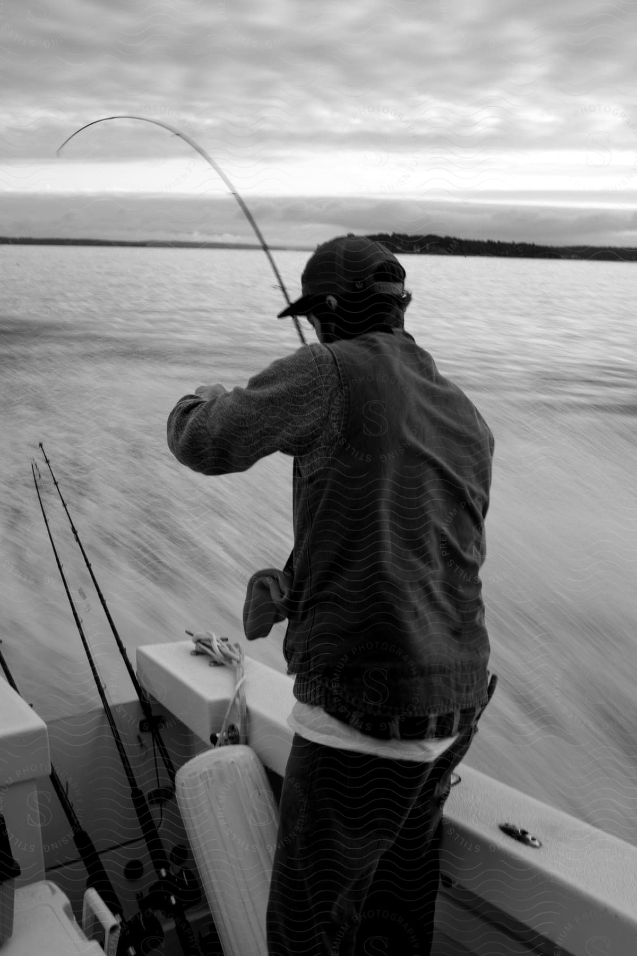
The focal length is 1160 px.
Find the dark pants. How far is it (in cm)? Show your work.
Pixel: (358, 851)
Edge pixels: (324, 954), (389, 759)
Span in pixels = sqrt((389 - 324)^2 + (954 - 759)^2) = 206 px
Physical span: about 36.9 cm
Distance = focal length * physical span / span in pixels = 1160 * 36.9 / 206 = 207.8 cm
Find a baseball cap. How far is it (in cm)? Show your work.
Pixel: (347, 272)
Edge pixels: (277, 315), (395, 258)
Span in pixels = sqrt((395 - 277)^2 + (315 - 258)^2) = 131 px
Physical span: about 23.6 cm
Distance = focal length * physical span / span in pixels = 1160 * 23.6 / 131 = 209.0 cm
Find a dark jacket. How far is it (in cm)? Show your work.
Pixel: (369, 517)
Edge pixels: (311, 345), (432, 712)
Span in pixels = sqrt((432 - 311)^2 + (712 - 345)^2) = 386 px
Physical span: about 66.6 cm
Distance = focal length * physical span / span in pixels = 1160 * 66.6 / 386 = 200.1 cm
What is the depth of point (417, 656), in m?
1.98
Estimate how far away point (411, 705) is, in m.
1.98
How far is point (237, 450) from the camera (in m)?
1.99
